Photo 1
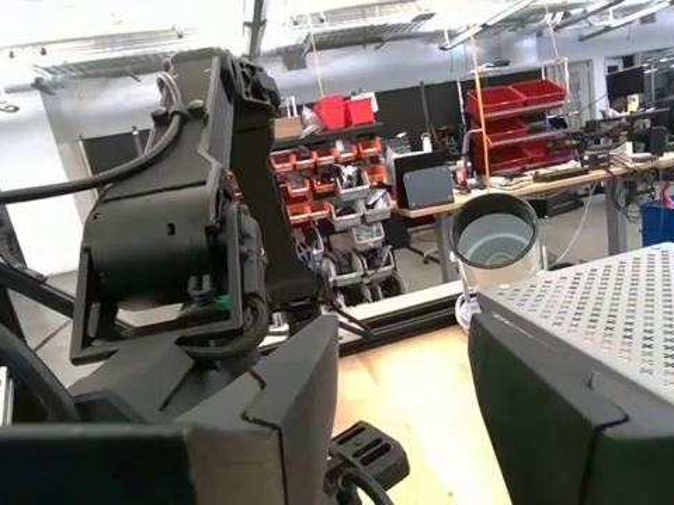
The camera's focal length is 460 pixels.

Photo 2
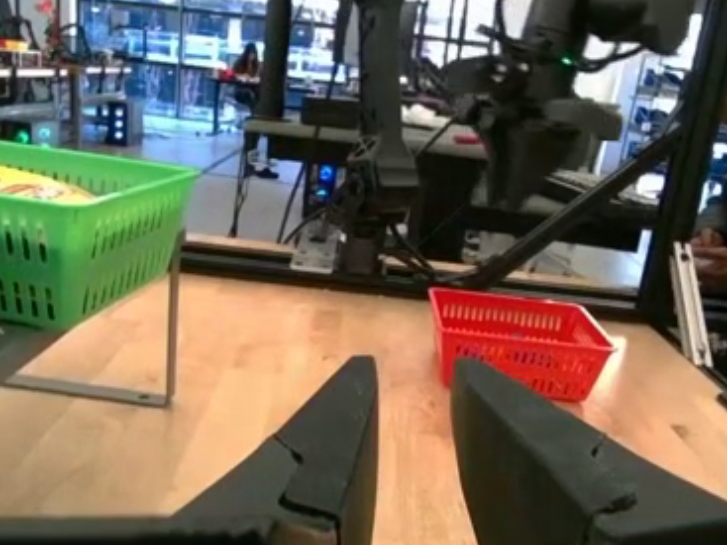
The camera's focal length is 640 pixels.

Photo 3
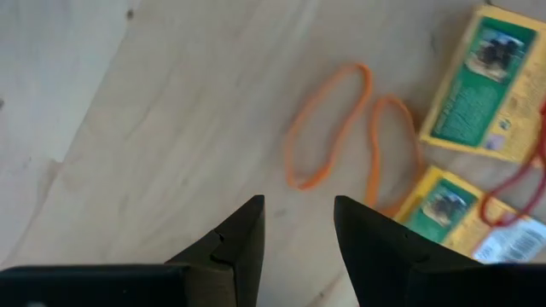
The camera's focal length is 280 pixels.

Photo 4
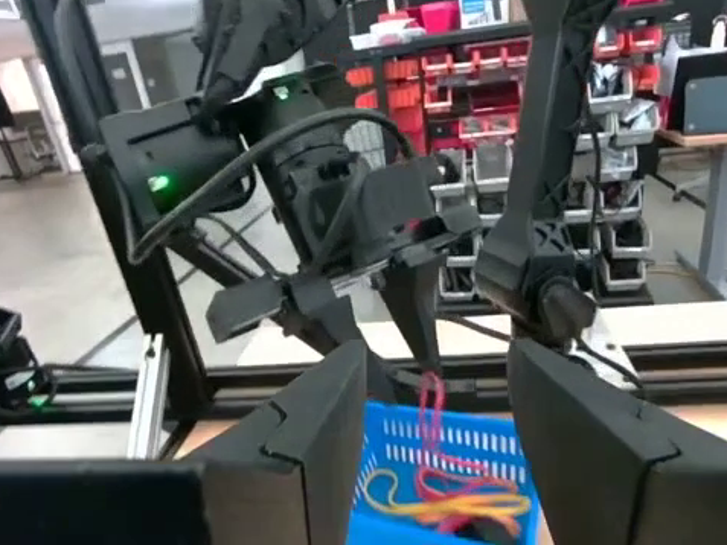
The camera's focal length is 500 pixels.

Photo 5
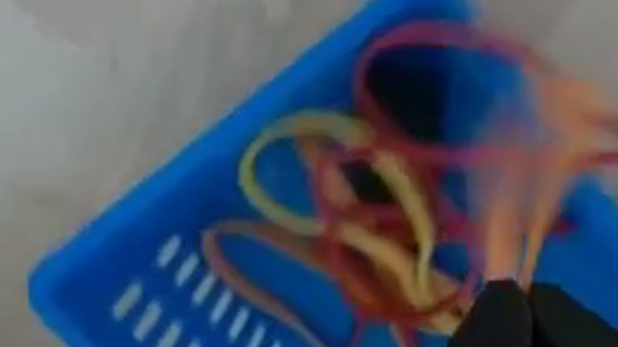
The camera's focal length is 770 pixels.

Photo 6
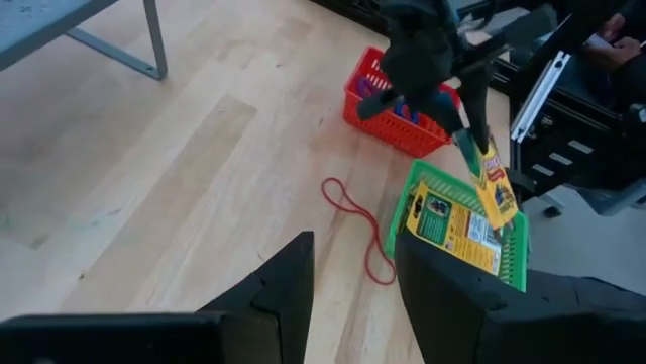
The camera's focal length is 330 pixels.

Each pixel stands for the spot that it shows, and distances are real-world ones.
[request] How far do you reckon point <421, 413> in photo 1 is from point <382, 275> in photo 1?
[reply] Approx. 1.858m
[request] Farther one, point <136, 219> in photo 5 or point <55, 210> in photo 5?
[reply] Point <55, 210> in photo 5
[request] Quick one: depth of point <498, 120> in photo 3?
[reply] Approx. 0.148m
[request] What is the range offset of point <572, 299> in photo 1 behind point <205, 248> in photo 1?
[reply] Approx. 0.148m
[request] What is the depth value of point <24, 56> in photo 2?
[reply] Approx. 3.948m
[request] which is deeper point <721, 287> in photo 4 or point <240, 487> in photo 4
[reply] Point <721, 287> in photo 4
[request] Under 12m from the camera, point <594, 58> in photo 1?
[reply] Yes
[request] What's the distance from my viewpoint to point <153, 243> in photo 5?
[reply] Approx. 0.210m
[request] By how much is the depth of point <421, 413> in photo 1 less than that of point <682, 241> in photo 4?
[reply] 2.118m
